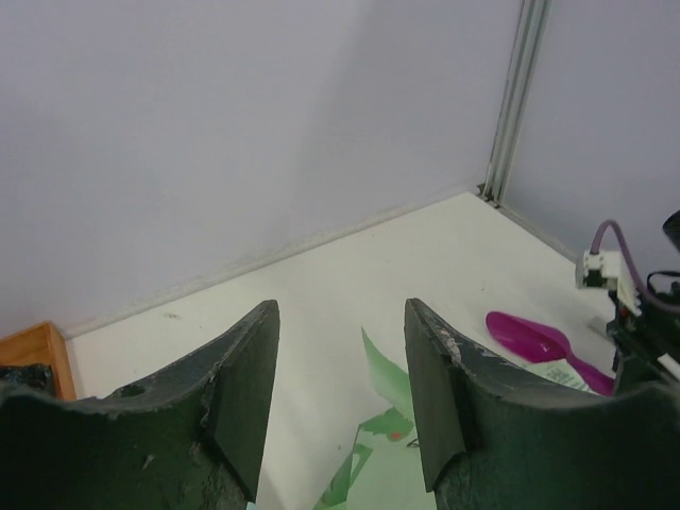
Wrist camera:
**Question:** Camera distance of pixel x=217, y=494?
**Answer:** 3.0 inches, roughly.

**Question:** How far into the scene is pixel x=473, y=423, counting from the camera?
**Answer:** 2.8 inches, roughly.

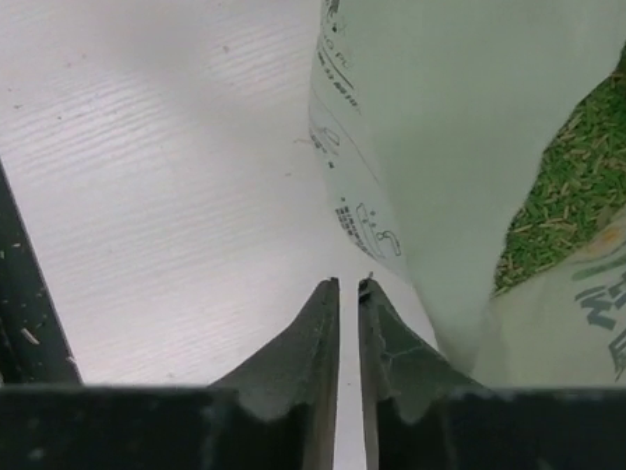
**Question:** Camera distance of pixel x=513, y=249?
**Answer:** 8.7 inches, roughly.

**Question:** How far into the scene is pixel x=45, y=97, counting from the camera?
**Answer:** 13.3 inches, roughly.

